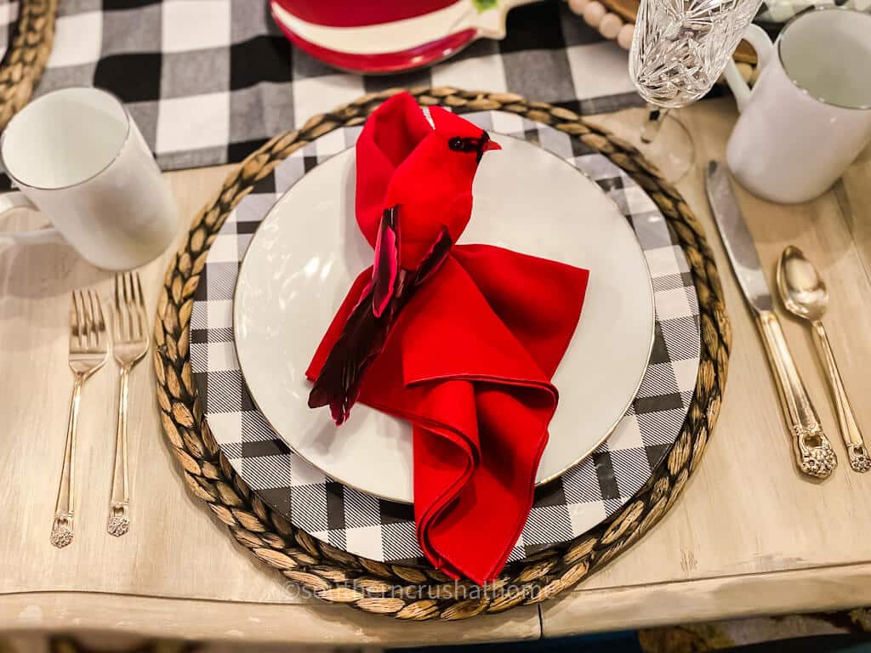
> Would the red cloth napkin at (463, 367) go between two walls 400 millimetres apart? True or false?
True
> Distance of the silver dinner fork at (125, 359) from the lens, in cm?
66.9 centimetres
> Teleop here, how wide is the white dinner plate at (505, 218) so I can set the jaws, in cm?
27.4 centimetres
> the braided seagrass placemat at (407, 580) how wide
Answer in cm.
36.8 centimetres
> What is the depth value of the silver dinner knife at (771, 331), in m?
0.661 metres
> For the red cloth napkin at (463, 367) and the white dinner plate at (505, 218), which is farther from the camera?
The white dinner plate
